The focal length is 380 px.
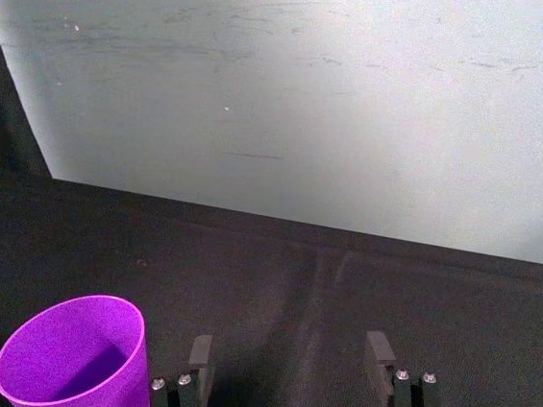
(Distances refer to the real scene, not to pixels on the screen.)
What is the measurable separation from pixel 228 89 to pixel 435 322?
0.549 metres

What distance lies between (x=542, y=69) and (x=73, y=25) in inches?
32.46

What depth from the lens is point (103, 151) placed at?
87.2 centimetres

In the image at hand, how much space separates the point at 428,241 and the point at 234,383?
1.851 feet

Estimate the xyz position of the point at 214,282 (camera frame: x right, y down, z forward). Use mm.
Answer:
(-50, 70, 334)

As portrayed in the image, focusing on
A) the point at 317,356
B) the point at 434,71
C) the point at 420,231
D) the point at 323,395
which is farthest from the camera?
the point at 420,231

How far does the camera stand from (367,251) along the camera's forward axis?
375 millimetres

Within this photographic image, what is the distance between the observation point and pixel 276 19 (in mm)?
619

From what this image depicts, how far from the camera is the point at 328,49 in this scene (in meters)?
0.614

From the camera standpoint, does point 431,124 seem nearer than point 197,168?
Yes

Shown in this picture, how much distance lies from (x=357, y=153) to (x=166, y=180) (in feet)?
1.401

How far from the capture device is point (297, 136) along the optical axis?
27.52 inches

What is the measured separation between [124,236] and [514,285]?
1.234 feet

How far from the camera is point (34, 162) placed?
82.7cm

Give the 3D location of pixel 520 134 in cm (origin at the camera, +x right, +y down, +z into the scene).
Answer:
(37.9, -10.5, 58.0)

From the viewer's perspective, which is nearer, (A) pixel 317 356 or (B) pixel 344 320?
(A) pixel 317 356

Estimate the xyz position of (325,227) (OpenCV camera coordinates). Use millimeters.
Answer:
(58, 27, 412)

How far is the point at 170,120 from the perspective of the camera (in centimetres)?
77.3

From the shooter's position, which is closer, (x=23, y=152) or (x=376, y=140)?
(x=376, y=140)

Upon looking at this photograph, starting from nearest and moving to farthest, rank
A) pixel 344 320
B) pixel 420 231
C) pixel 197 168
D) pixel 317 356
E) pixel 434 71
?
pixel 317 356, pixel 344 320, pixel 434 71, pixel 420 231, pixel 197 168

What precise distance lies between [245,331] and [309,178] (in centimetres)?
47.7

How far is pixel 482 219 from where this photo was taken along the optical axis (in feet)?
2.162

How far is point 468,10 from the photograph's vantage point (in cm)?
53.1
